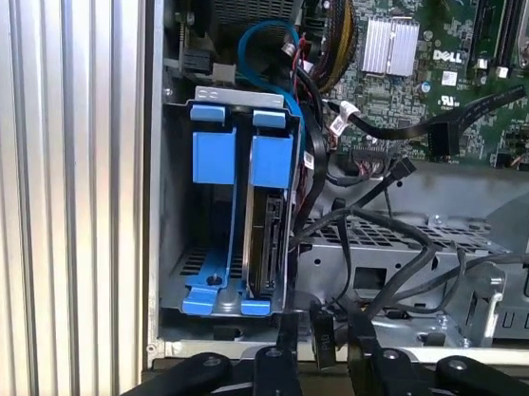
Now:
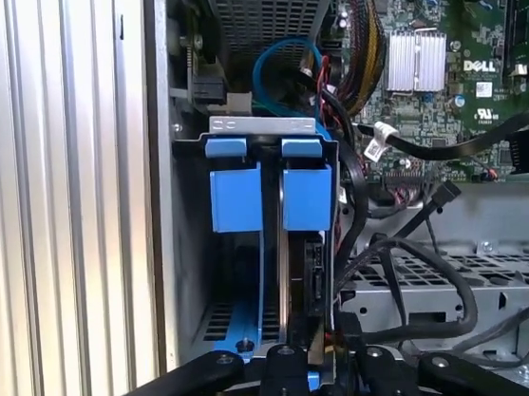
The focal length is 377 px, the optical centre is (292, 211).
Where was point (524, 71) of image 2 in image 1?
[484, 66]
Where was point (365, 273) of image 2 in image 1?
[325, 232]
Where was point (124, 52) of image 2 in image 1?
[122, 10]
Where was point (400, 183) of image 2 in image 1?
[365, 156]
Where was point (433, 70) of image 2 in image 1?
[405, 56]
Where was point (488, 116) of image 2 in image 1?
[450, 103]
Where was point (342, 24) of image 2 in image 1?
[326, 5]
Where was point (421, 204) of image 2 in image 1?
[382, 177]
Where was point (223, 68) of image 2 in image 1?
[212, 41]
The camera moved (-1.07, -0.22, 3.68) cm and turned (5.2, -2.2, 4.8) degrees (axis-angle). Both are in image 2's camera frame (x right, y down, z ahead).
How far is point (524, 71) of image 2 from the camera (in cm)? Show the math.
In image 1: (484, 66)
Lens distortion: small
With the camera's turn undone = (484, 66) rotated by (-5.2, 2.2, -4.8) degrees = (485, 86)
Shift in x = 485 - 524 = -39 px
Pixels from centre = 485 - 292 = 193 px
Depth = (focal length * move right - pixels from centre * move ahead) / shift = (377 * (-1.07) - 193 * 3.68) / (-39) = (-403.39 - 710.24) / (-39) = -1113.63 / (-39) = 28.6 cm
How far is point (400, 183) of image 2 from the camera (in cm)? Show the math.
In image 1: (365, 156)
Lens distortion: small
With the camera's turn undone = (365, 156) rotated by (-5.2, 2.2, -4.8) degrees = (376, 184)
Shift in x = 376 - 400 = -24 px
Pixels from centre = 376 - 292 = 84 px
Depth = (focal length * move right - pixels from centre * move ahead) / shift = (377 * (-1.07) - 84 * 3.68) / (-24) = (-403.39 - 309.12) / (-24) = -712.51 / (-24) = 29.7 cm
